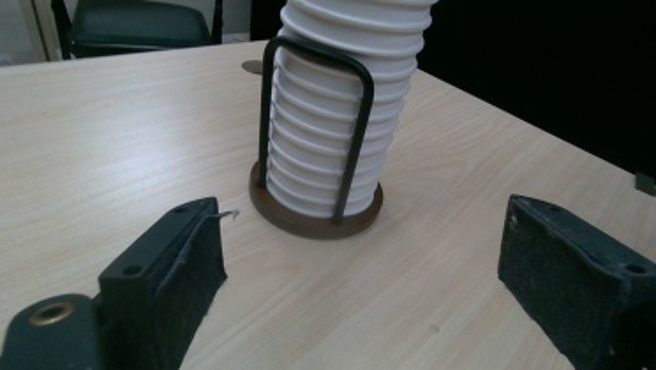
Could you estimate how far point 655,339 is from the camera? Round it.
6 centimetres.
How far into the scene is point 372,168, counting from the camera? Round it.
26 centimetres.
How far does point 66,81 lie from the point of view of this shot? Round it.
38 centimetres.
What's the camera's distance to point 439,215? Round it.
32 centimetres.
